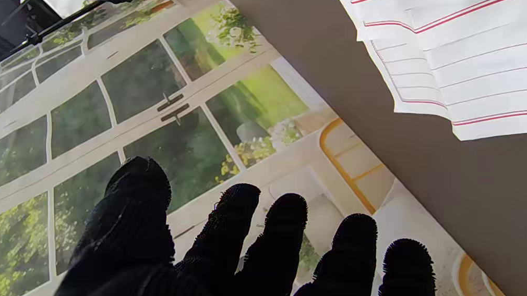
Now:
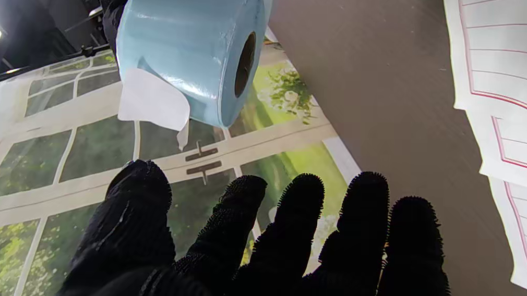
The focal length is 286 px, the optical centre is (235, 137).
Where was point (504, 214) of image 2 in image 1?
[376, 65]
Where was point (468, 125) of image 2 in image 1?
[343, 9]
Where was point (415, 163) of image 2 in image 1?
[328, 53]
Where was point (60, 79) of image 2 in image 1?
[17, 72]
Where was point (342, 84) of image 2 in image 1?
[269, 7]
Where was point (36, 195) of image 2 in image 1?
[37, 174]
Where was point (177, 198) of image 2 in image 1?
[159, 141]
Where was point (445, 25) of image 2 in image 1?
out of view
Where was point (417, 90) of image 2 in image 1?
out of view
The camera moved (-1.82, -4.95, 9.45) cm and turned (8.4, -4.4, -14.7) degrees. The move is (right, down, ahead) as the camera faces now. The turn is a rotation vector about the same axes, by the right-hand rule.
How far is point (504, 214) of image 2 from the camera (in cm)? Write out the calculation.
In image 1: (376, 65)
Lens distortion: small
With the camera's turn undone = (376, 65) rotated by (-8.4, 4.4, 14.7) degrees = (410, 147)
Parallax in x = 410 - 504 = -94 px
Pixels from centre = 410 - 235 = 175 px
Depth = (focal length * move right - pixels from centre * move ahead) / parallax = (286 * (-1.82) - 175 * 9.45) / (-94) = (-520.52 - 1653.75) / (-94) = -2174.27 / (-94) = 23.1 cm
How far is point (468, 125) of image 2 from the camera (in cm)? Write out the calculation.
In image 1: (343, 9)
Lens distortion: small
With the camera's turn undone = (343, 9) rotated by (-8.4, 4.4, 14.7) degrees = (387, 86)
Parallax in x = 387 - 468 = -81 px
Pixels from centre = 387 - 235 = 152 px
Depth = (focal length * move right - pixels from centre * move ahead) / parallax = (286 * (-1.82) - 152 * 9.45) / (-81) = (-520.52 - 1436.4) / (-81) = -1956.92 / (-81) = 24.2 cm
